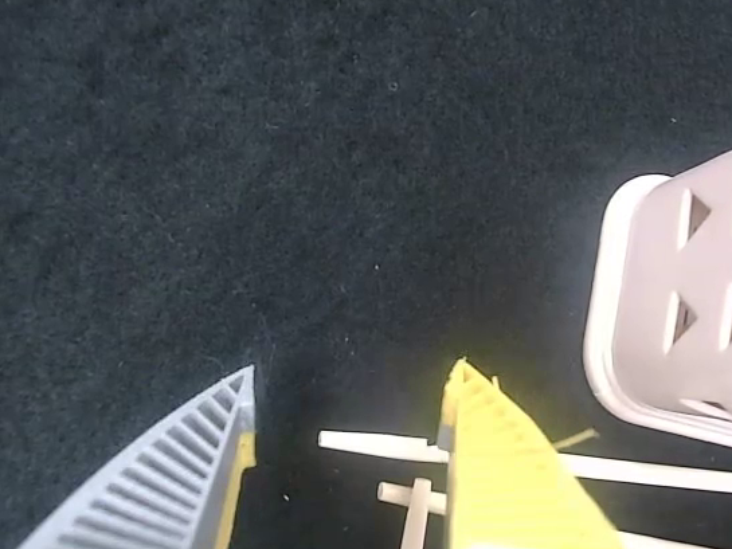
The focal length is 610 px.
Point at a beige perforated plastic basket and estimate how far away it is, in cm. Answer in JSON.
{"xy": [678, 340], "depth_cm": 14.2}
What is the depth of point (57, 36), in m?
0.153
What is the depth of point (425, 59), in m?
0.174
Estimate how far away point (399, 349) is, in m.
0.160
